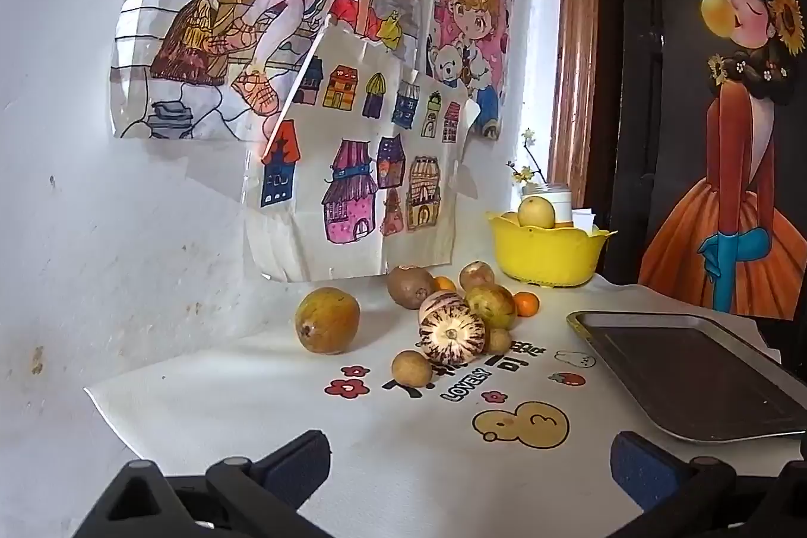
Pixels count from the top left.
Question: If I tell you to grab whichever is farther right in the image, which do you take, the large yellow-green fruit @ (327, 320) or the striped melon?
Answer: The striped melon.

Question: Should a planner that only sees the left half of the picture be able to grasp the yellow bowl @ (547, 252)?
Answer: No.

Question: Looking from the camera, where would a wedge on the striped melon stop it from drifting sideways into the large yellow-green fruit @ (327, 320), right or left?
Answer: Left.

Question: If something struck the metal tray @ (698, 374) on its right as seen in the photo, would the metal tray @ (698, 374) move toward the middle or the edge of the frame?
Answer: The middle.

